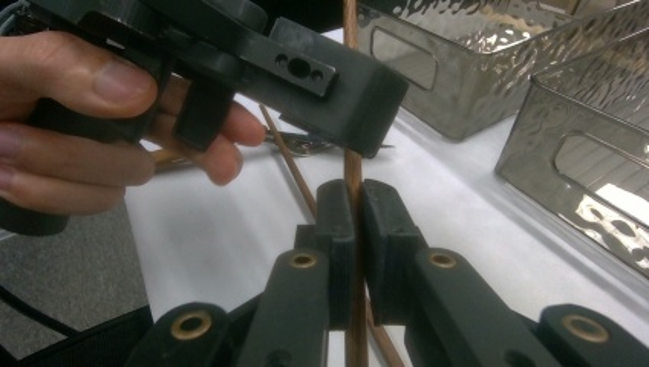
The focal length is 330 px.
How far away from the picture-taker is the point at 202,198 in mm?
239

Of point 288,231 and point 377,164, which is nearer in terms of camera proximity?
point 288,231

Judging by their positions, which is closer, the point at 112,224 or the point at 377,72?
the point at 377,72

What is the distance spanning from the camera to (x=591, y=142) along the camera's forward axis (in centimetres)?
18.3

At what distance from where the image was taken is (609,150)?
175mm

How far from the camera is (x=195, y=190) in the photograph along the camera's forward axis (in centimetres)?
24.4

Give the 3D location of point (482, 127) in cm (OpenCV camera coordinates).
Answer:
(13.5, -4.8, 28.2)

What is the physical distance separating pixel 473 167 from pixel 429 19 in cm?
21.3

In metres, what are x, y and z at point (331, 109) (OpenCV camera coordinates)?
(0.002, -0.020, 0.090)

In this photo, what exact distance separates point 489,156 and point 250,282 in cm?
20.4

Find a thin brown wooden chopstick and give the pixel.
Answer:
[352, 164]

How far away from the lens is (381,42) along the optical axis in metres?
0.30

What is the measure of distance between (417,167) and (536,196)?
0.269 ft

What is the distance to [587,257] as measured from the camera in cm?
19.8

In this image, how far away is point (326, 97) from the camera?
9.0 cm

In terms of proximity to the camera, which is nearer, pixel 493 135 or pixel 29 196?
pixel 29 196

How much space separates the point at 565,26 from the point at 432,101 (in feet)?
0.37

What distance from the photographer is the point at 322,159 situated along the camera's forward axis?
266mm
